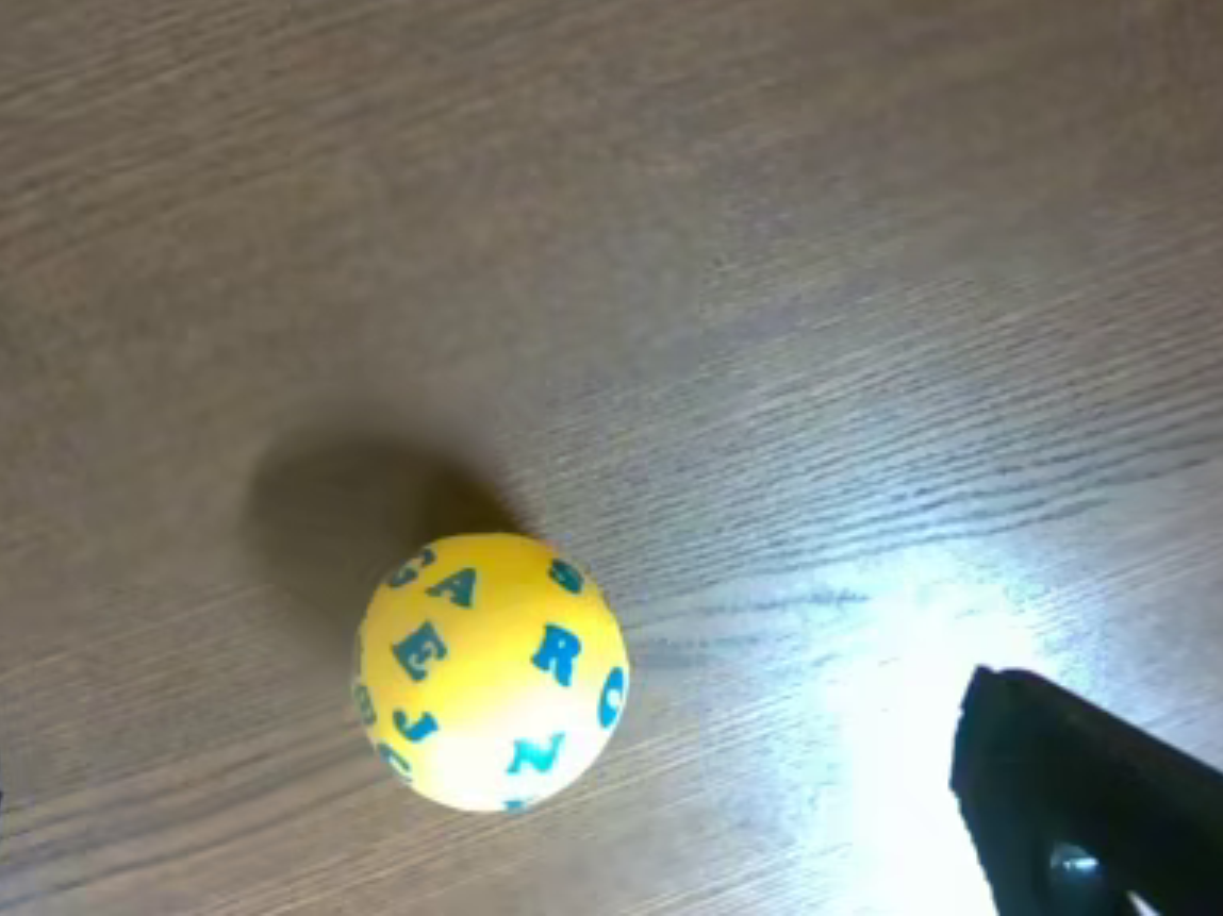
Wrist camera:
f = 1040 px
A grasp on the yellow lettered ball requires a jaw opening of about 6 cm.
